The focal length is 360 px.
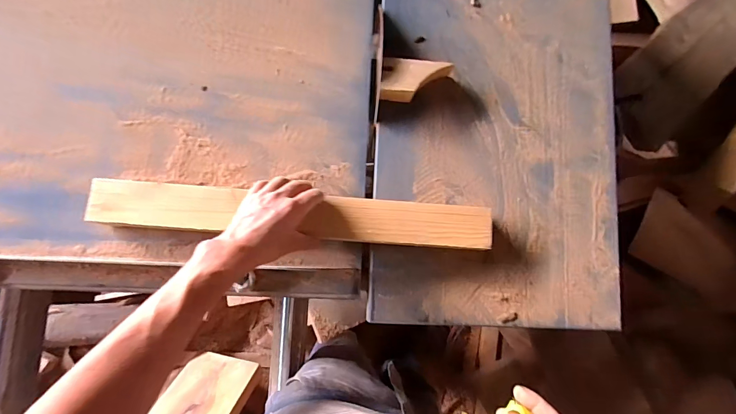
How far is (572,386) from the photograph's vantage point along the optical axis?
97.0 centimetres

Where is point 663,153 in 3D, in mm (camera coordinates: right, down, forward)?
(874, -159, 1073)

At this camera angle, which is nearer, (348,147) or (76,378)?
(76,378)

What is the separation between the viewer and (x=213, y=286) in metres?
0.391

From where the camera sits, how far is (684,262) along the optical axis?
1.225 meters

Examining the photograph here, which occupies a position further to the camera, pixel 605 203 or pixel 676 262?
pixel 676 262

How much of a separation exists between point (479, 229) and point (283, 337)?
0.346 meters

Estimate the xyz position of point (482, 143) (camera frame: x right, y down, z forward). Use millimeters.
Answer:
(187, -104, 593)

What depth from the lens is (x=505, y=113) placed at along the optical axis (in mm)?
601

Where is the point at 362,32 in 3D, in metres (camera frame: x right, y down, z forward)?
(-0.009, -0.286, 0.592)

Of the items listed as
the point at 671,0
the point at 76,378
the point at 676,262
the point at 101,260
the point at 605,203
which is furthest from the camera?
the point at 676,262

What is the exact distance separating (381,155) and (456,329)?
2.734ft

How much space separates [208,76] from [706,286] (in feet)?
5.073

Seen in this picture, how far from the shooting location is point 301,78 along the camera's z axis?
0.580m

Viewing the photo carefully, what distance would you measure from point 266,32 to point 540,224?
21.13 inches

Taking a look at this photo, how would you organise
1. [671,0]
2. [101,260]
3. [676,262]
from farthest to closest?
[676,262], [671,0], [101,260]

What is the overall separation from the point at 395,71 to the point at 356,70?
0.068 m

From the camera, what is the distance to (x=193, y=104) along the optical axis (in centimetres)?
55.9

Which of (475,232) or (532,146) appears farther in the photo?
(532,146)

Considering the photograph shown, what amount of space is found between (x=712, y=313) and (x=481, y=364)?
0.752 m

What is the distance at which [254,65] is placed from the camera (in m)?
0.574

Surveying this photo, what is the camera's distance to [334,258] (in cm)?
55.1

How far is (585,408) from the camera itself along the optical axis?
0.939 meters
